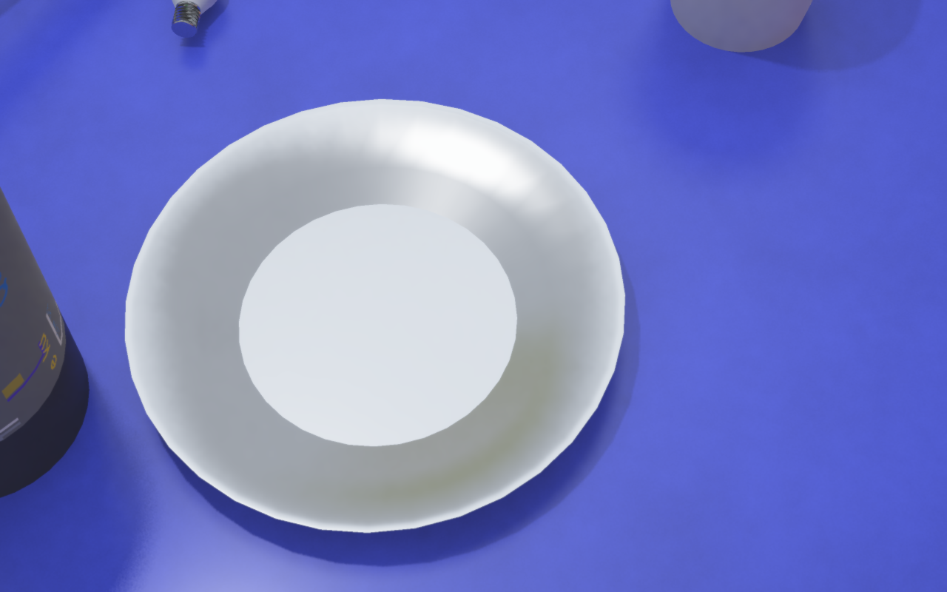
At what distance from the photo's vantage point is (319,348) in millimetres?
645

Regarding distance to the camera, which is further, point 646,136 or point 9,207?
point 646,136

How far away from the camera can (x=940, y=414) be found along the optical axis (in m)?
0.629

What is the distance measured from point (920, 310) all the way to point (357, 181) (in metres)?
0.241

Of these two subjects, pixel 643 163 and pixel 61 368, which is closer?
pixel 61 368

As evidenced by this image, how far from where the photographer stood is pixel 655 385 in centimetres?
63.8

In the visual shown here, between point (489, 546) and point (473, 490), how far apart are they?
2.5cm

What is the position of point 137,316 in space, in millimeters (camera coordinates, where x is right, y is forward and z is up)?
(-134, 635, -8)

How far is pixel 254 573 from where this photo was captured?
60.0 centimetres

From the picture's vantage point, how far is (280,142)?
679 millimetres

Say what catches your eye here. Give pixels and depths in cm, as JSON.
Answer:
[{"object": "plate", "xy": [374, 315], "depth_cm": 65.2}]

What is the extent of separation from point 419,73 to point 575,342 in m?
0.162

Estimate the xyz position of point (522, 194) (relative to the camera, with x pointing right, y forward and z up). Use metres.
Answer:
(0.021, 0.669, 0.042)

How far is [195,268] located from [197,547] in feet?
0.388

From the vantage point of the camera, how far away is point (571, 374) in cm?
62.3

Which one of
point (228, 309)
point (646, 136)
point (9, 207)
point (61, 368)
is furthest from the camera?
point (646, 136)

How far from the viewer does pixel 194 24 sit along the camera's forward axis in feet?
2.355

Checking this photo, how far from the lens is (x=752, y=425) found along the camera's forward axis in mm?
628
